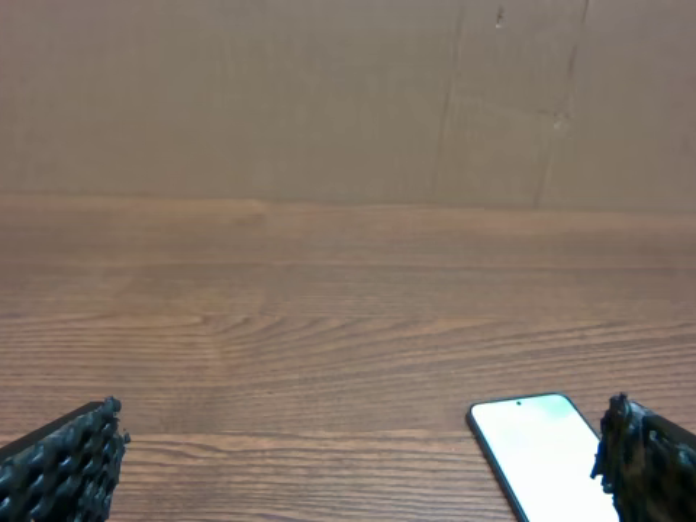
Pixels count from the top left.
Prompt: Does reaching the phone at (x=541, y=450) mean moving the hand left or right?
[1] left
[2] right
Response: 2

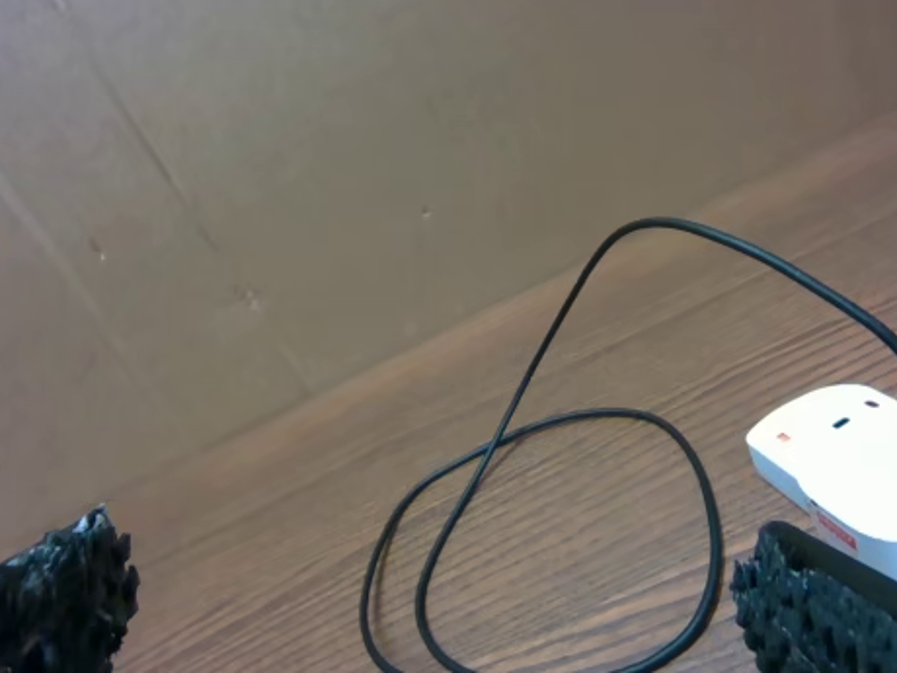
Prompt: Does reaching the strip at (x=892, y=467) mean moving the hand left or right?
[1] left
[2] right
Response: 2

